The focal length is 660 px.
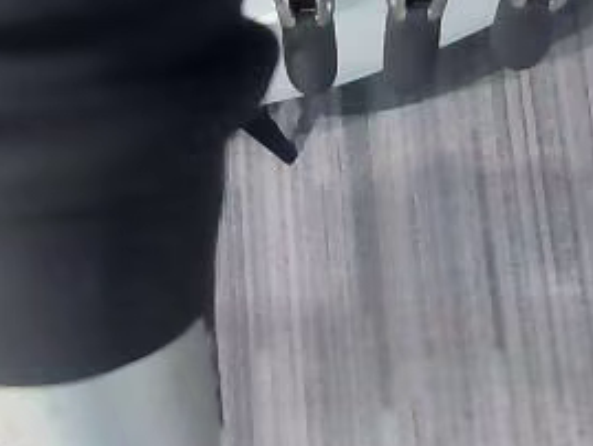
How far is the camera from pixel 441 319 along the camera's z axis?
0.67m

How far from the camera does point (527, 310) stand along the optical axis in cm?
62.2

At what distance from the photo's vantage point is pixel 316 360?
73.8cm

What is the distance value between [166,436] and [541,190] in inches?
24.68

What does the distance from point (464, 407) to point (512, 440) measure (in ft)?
0.17

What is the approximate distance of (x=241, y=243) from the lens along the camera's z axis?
2.749 ft

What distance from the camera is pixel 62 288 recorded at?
0.06m

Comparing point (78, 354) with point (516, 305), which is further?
point (516, 305)

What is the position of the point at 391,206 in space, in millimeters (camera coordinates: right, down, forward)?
(104, -18, 726)

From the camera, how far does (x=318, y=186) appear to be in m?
0.79

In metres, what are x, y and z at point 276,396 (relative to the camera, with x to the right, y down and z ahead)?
(-0.023, 0.200, 0.758)

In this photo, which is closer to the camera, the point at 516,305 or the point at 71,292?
the point at 71,292

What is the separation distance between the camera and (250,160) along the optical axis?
0.86 metres

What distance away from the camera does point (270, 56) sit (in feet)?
0.20

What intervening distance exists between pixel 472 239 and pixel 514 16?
0.53m

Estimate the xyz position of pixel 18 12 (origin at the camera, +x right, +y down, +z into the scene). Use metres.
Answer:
(-0.018, -0.014, 0.045)

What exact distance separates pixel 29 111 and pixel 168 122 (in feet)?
0.03

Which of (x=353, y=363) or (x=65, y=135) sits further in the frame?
(x=353, y=363)

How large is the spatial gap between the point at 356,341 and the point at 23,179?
2.240 feet

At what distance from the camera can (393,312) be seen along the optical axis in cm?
69.7
